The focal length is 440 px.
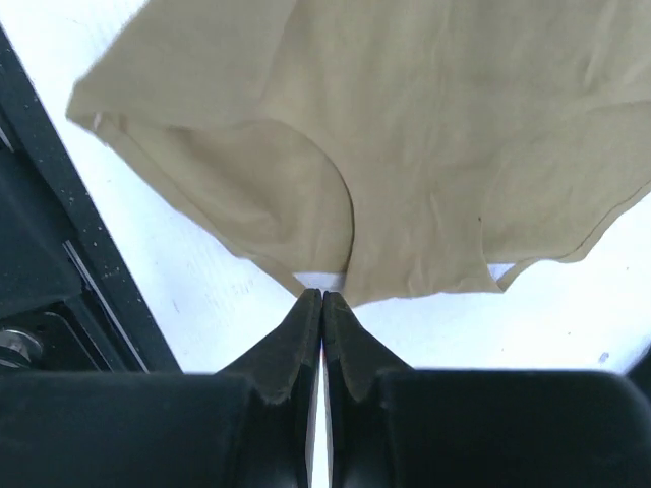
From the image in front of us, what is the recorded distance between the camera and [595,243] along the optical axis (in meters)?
0.290

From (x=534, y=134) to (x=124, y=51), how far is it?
208mm

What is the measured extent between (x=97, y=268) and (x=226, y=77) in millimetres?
139

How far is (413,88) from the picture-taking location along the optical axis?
8.47 inches

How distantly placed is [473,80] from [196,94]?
5.27 inches

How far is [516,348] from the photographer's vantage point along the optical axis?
33.6 centimetres

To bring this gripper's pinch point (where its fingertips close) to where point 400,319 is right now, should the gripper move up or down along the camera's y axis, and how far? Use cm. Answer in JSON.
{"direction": "down", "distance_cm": 3.4}

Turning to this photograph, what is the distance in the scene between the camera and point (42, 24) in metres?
0.181

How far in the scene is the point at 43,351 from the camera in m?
0.270

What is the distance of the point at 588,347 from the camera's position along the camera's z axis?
1.138 ft

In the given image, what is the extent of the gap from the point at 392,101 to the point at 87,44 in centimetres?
13.8

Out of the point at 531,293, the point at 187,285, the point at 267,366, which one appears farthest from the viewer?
the point at 531,293

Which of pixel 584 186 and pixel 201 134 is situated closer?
pixel 201 134

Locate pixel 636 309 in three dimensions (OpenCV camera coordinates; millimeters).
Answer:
(237, 50, 331)

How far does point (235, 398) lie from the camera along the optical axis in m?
0.034

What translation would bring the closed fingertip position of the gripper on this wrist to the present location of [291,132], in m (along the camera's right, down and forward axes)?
(-0.015, -0.074, 0.071)

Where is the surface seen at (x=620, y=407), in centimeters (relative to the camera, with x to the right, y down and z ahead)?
(2.2, 1.2, 3.2)

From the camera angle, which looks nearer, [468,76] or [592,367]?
[468,76]

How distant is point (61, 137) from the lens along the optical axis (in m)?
0.205

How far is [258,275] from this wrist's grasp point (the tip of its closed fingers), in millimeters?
121

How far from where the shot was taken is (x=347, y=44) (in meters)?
0.201

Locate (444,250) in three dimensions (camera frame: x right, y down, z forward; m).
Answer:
(0.073, 0.004, 0.272)

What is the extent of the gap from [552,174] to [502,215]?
3.6 centimetres

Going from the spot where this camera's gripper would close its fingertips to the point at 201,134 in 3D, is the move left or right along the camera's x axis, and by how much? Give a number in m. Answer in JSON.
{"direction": "left", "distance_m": 0.058}

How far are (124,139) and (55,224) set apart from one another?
0.067 metres

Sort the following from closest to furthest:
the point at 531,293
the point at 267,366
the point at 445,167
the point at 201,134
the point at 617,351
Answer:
the point at 267,366 → the point at 201,134 → the point at 445,167 → the point at 531,293 → the point at 617,351

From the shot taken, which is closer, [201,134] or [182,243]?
[201,134]
